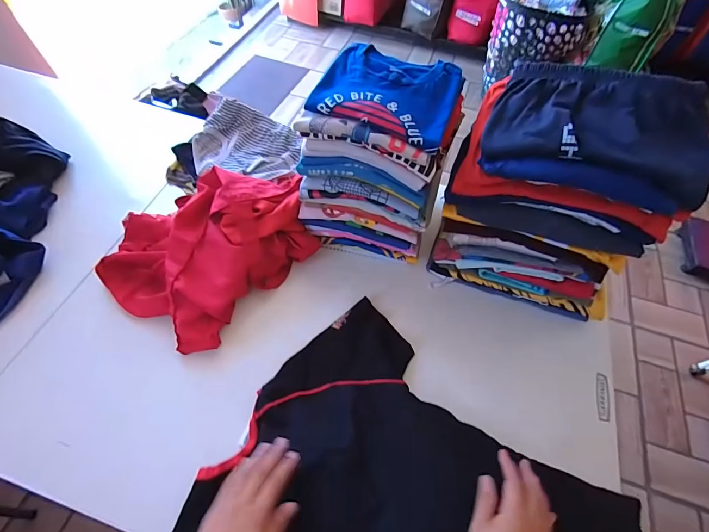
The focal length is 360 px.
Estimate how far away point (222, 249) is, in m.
0.557
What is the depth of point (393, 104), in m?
0.490
